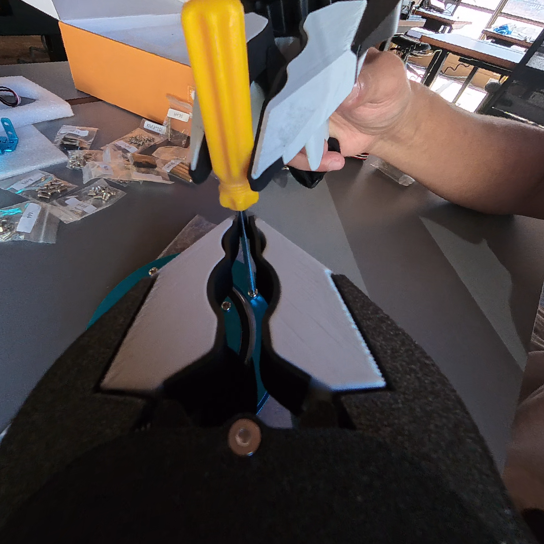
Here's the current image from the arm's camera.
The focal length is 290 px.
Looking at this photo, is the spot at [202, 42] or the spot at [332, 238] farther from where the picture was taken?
the spot at [332, 238]
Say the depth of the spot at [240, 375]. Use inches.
6.3 in
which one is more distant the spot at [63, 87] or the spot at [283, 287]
the spot at [63, 87]
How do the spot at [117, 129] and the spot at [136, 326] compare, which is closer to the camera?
the spot at [136, 326]
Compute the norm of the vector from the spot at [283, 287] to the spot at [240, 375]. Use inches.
3.4 in
